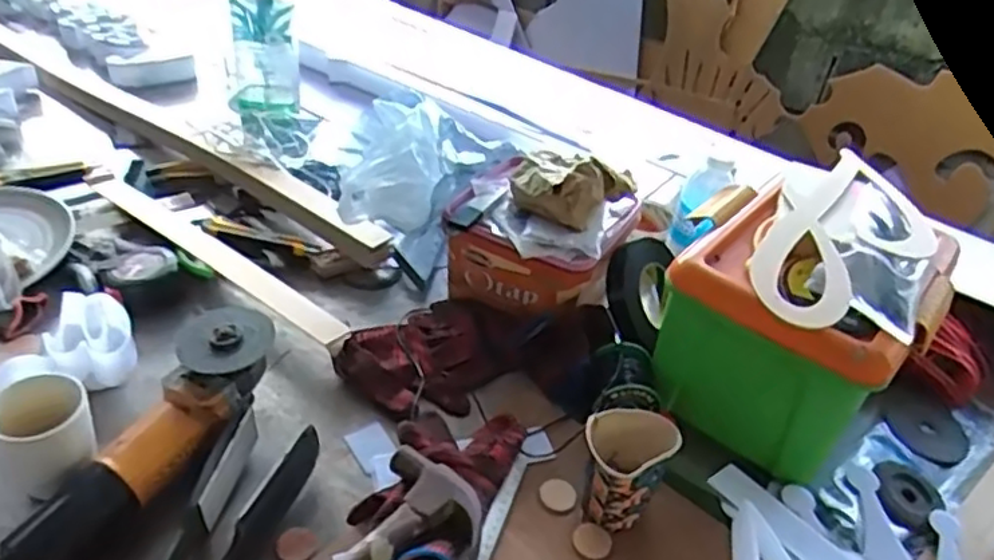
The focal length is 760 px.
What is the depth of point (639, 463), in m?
0.639
